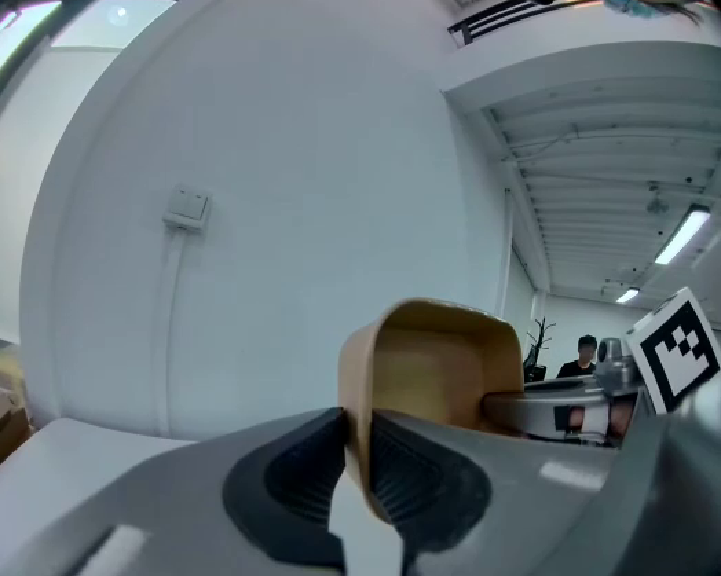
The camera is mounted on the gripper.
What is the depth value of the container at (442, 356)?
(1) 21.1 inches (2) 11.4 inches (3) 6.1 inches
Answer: (3) 6.1 inches
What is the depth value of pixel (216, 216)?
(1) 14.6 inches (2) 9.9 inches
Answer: (1) 14.6 inches
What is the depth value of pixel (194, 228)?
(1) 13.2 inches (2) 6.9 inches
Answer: (1) 13.2 inches
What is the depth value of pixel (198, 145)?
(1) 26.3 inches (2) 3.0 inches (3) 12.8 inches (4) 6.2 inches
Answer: (3) 12.8 inches
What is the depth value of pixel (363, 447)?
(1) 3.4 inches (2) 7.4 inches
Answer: (1) 3.4 inches
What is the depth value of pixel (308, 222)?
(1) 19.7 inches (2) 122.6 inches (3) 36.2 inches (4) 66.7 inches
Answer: (1) 19.7 inches
